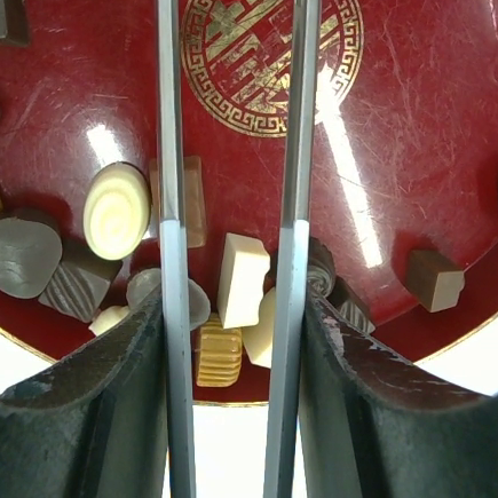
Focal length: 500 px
* **the red plate at [453, 29] depth along approach from the fingertips:** 0.10 meters
* **L/R of the red plate at [453, 29] w.r.t. gripper:** Right
